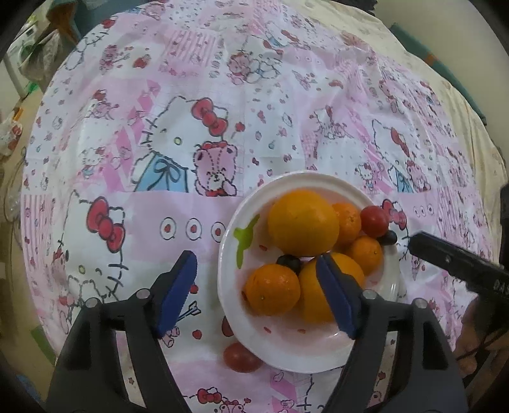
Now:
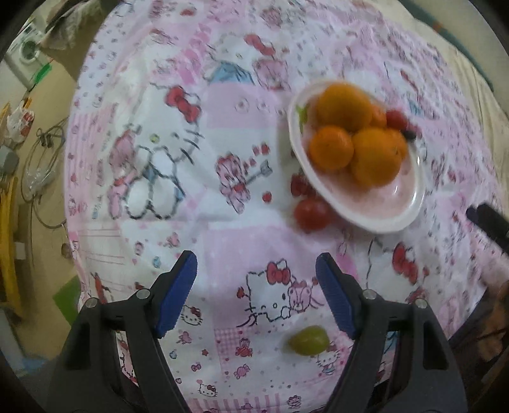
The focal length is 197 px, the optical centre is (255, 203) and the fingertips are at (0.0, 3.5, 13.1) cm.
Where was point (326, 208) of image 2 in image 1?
[256, 356]
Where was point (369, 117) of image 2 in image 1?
[334, 236]
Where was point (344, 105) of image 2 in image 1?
[298, 230]
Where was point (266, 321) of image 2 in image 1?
out of view
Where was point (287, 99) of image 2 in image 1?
[230, 210]
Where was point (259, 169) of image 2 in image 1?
[187, 309]
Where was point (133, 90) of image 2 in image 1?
[64, 191]
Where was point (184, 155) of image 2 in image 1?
[109, 292]
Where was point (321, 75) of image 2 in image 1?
[283, 162]
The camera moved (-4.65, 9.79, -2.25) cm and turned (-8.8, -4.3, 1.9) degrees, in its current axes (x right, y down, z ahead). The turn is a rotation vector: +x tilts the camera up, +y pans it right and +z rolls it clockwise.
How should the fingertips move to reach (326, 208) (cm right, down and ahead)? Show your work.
Same point in image 1: (256, 356)
Lens distortion: too large to triangulate
Depth ~ 16.2 cm
Right of the camera ~ 6.1 cm
Down from the camera ~ 0.4 cm
From the fingertips = (right, down, depth) - fingertips = (6.1, 0.4, 16.2) - (0.0, 3.5, 13.1) = (6.1, -3.1, 3.1) cm
Between the fingers? no
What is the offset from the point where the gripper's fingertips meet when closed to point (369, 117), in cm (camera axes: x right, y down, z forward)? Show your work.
Same point in image 1: (334, 236)
Lens distortion: too large to triangulate
Depth ~ 17.1 cm
Right of the camera ~ 12.3 cm
Down from the camera ~ -9.3 cm
From the fingertips = (right, down, depth) - fingertips = (12.3, -9.3, 17.1) - (0.0, 3.5, 13.1) = (12.3, -12.8, 4.0) cm
Between the fingers? no
